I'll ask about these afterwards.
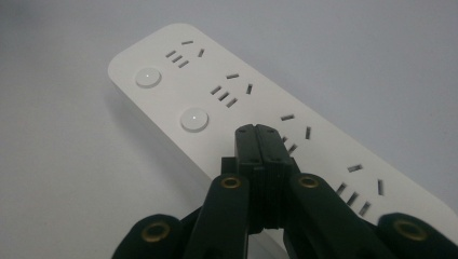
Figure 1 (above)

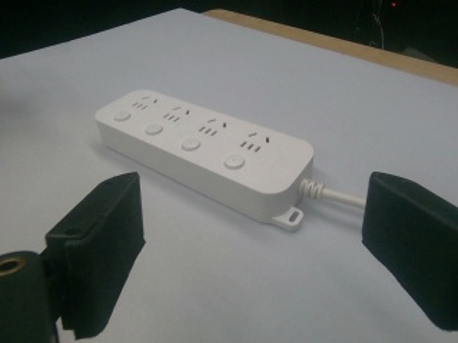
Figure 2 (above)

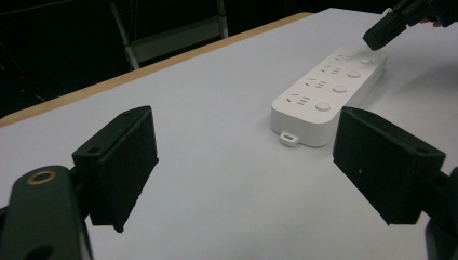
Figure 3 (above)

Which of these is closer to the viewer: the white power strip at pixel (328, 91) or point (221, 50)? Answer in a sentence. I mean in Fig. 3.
That would be the white power strip at pixel (328, 91).
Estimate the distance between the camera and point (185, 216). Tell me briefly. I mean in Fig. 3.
Maybe 0.203 m.
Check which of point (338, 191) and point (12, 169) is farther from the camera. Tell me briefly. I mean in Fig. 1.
Looks like point (12, 169).
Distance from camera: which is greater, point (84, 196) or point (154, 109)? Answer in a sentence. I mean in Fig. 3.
Point (154, 109) is deeper.
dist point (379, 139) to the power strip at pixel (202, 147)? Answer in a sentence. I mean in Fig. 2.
They're about 0.170 m apart.
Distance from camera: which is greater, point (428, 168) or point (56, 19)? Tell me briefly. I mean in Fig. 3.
Probably point (56, 19).
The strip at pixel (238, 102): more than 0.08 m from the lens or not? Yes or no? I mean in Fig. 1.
Yes.
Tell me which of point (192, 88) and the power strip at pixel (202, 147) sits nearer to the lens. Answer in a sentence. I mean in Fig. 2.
It looks like the power strip at pixel (202, 147) is nearer.
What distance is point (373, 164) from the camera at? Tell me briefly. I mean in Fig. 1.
Looks like 0.115 m.
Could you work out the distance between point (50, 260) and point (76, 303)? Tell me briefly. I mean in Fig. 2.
Approximately 0.011 m.
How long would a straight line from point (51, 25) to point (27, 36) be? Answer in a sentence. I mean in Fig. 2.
They're about 0.052 m apart.
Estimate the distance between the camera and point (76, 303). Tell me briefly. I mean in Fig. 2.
0.066 m from the camera.
